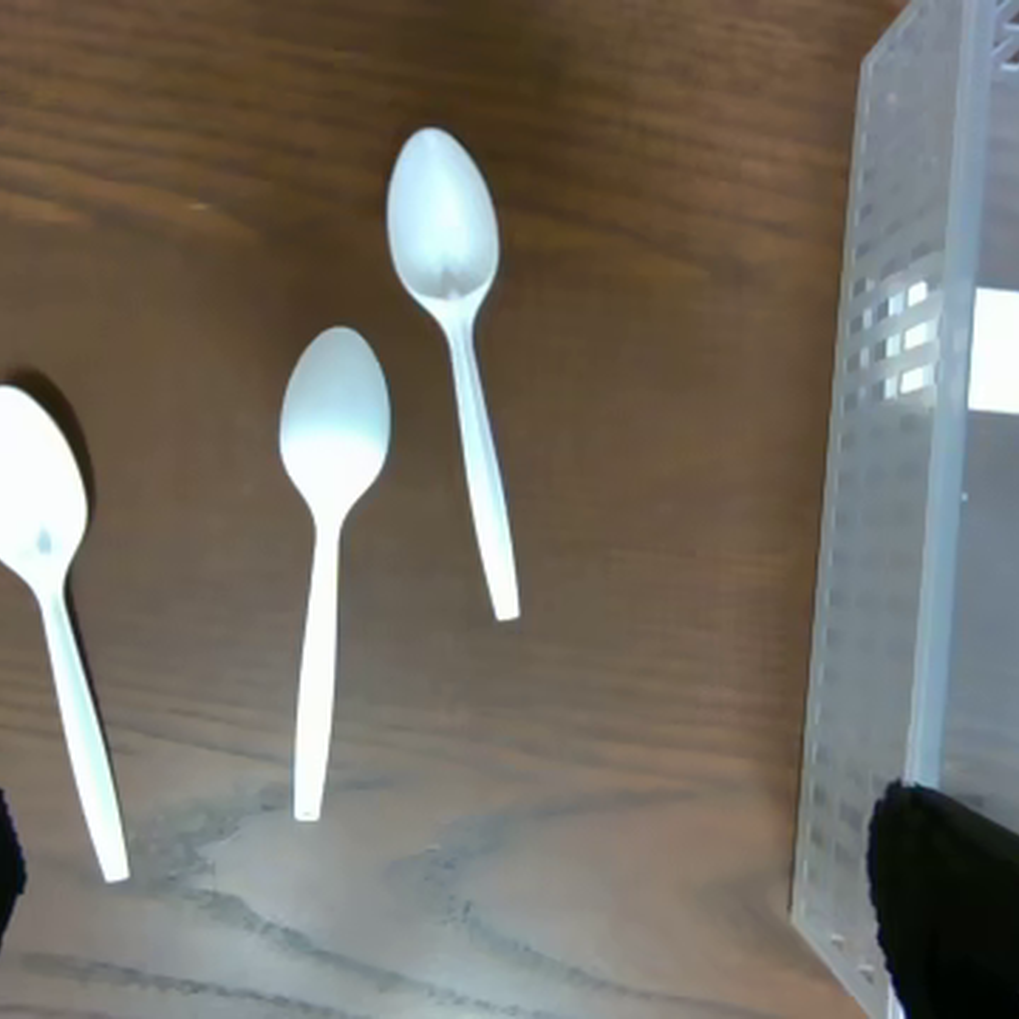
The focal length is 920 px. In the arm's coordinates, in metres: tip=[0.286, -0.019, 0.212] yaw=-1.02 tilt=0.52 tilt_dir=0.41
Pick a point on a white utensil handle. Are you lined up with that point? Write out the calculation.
White utensil handle: pixel (94, 779)
Going straight down, the gripper lands at: (375, 649)
Gap right in the image ~ -0.094 m
Gap up in the image ~ -0.044 m
Image right, in the arm's axes = (cos(yaw), sin(yaw)) = (cos(-1.02), sin(-1.02)) = (0.523, -0.852)
Image up, in the arm's axes = (-sin(yaw), cos(yaw)) = (0.852, 0.523)
Move = gap right * image right + gap up * image up = -0.094 * (0.523, -0.852) + (-0.044) * (0.852, 0.523) = (-0.087, 0.057) m
New position = tip + move = (0.286, -0.019) + (-0.087, 0.057) = (0.199, 0.038) m
Length of the move = sqrt((-0.087)**2 + 0.057**2) = 0.104 m
Lined up (within 0.02 m)? 0.104 >= 0.02, so no
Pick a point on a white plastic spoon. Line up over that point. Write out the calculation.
White plastic spoon: pixel (332, 414)
Going straight down, the gripper lands at: (375, 649)
Gap right in the image ~ -0.016 m
Gap up in the image ~ 0.080 m
Image right, in the arm's axes = (cos(yaw), sin(yaw)) = (cos(-1.02), sin(-1.02)) = (0.523, -0.852)
Image up, in the arm's axes = (-sin(yaw), cos(yaw)) = (0.852, 0.523)
Move = gap right * image right + gap up * image up = -0.016 * (0.523, -0.852) + 0.080 * (0.852, 0.523) = (0.060, 0.055) m
New position = tip + move = (0.286, -0.019) + (0.060, 0.055) = (0.346, 0.036) m
Length of the move = sqrt(0.060**2 + 0.055**2) = 0.081 m
Already lined up (within 0.02 m)? 0.081 >= 0.02, so no
